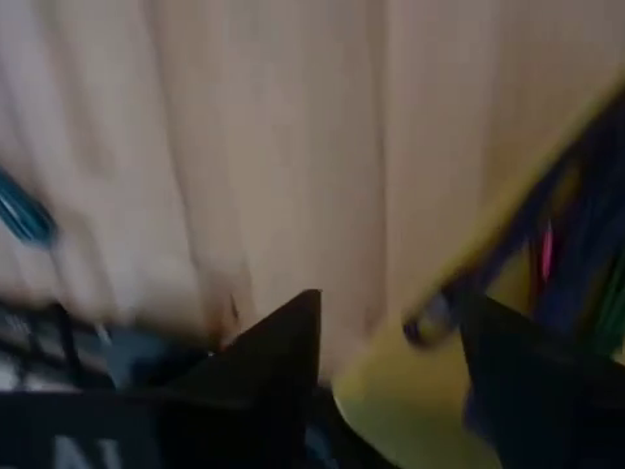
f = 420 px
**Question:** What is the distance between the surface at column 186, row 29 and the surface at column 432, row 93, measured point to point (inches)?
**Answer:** about 5.5 inches

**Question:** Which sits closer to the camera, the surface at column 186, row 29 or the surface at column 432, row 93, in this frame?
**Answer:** the surface at column 432, row 93

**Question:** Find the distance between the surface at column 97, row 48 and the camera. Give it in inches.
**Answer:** about 10.6 inches

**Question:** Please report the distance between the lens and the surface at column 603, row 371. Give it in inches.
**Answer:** about 2.4 inches

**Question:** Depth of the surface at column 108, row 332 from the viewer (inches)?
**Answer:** about 13.2 inches

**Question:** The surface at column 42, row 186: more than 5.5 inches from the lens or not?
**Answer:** yes

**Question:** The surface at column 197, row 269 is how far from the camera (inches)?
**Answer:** about 11.8 inches

